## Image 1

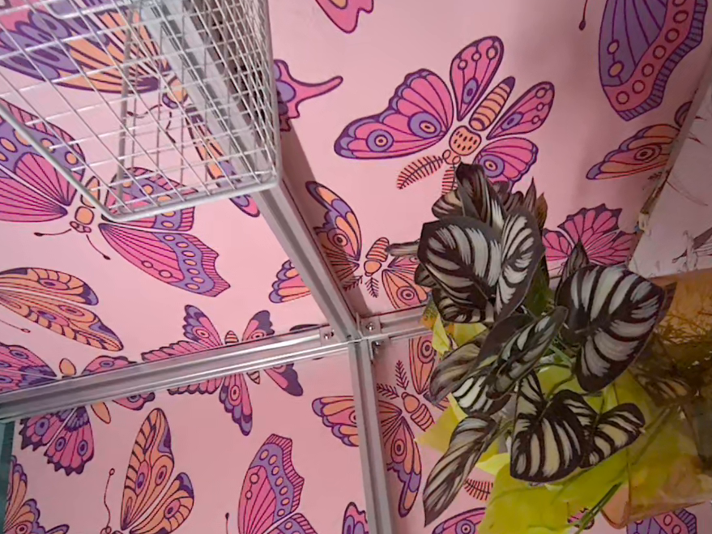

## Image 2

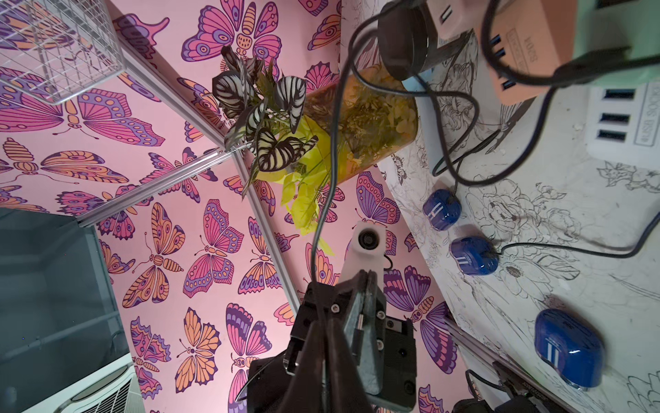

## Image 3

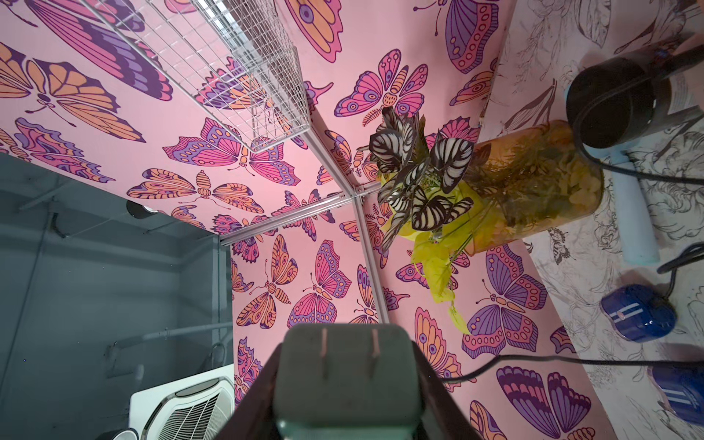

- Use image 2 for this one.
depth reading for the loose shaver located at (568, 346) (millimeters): 233
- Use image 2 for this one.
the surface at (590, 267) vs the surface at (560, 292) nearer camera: surface at (590, 267)
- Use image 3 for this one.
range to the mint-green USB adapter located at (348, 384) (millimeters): 66
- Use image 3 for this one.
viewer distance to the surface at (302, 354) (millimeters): 71
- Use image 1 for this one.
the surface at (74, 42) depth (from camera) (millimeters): 439
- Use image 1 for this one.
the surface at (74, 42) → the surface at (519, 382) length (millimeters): 384
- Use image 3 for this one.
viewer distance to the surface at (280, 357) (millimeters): 78
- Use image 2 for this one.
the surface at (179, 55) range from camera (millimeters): 455
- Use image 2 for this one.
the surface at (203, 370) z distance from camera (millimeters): 725
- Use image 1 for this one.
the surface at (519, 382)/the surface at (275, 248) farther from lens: surface at (275, 248)
